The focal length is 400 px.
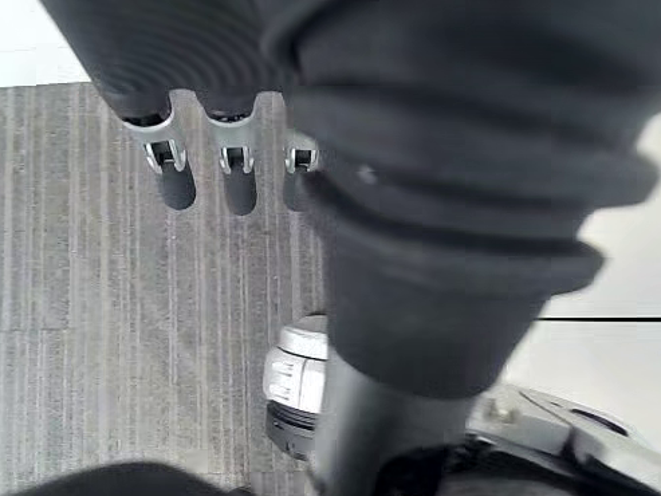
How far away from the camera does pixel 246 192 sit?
0.19 meters

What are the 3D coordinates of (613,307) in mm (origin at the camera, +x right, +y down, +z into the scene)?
(215, 45, 323)

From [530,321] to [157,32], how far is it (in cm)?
8.5

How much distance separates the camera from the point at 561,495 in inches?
3.16

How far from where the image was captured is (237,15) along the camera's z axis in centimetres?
6.5

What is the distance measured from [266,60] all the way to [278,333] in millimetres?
577

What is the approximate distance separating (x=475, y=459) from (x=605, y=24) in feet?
0.33

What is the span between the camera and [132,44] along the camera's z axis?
75 mm

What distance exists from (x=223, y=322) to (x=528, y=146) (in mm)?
603

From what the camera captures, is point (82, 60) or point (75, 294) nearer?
point (82, 60)

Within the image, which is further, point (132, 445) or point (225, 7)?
point (132, 445)

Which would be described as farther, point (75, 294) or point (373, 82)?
point (75, 294)

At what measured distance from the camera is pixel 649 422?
11.46 inches

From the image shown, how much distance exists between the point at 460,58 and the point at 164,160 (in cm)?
12.3

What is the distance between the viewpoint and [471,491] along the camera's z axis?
0.338ft

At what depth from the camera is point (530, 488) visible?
3.35 inches

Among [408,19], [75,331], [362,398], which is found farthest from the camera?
[75,331]

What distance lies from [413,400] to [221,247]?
0.57 meters

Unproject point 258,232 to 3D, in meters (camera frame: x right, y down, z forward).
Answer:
(-0.113, -0.024, 0.627)

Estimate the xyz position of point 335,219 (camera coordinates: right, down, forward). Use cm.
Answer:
(0.1, -0.5, 6.9)

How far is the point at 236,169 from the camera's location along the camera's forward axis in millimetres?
167

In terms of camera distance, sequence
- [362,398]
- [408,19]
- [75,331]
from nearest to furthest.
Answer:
[408,19], [362,398], [75,331]

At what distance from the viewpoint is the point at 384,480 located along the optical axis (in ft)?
0.29
